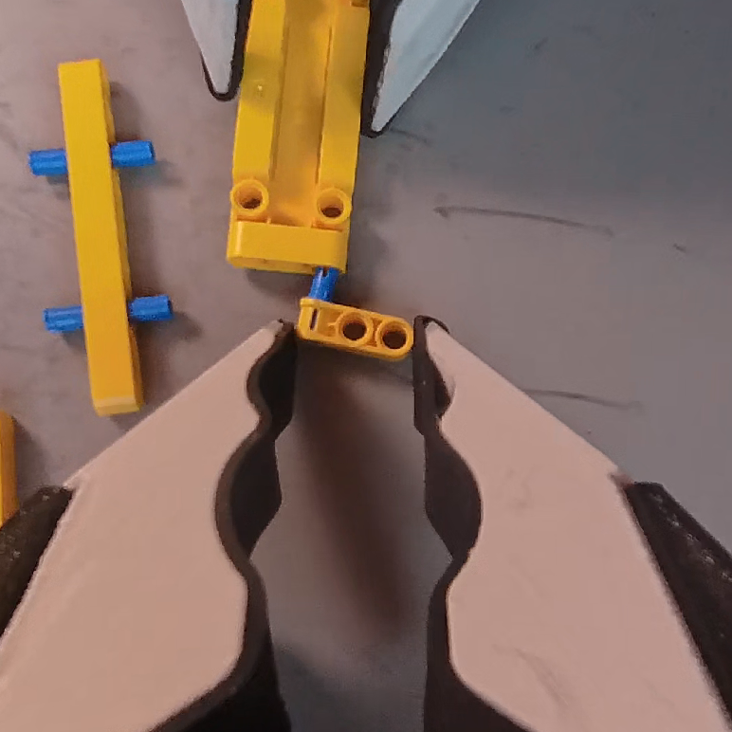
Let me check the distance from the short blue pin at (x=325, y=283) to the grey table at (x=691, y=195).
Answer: 8.2cm
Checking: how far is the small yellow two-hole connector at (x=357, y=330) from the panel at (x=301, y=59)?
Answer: 5.7cm
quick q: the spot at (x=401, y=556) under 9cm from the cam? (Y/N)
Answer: N
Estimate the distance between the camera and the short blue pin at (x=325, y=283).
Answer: 15.2cm
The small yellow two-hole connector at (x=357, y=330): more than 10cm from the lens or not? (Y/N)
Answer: Y
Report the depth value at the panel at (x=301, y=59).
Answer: 16.1cm
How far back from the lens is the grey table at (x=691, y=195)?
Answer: 16.6cm
